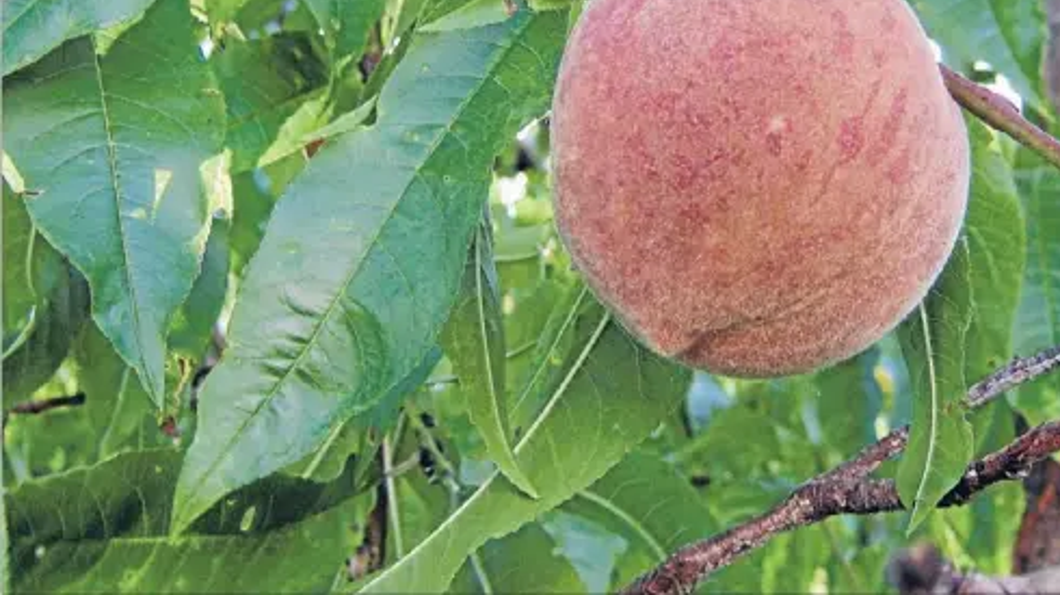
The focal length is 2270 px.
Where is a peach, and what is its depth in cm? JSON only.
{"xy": [756, 152], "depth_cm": 36.0}
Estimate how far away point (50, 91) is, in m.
0.412
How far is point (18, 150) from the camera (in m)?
0.402
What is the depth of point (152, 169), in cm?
41.0
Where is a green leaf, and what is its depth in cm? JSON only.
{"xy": [366, 252], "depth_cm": 37.6}
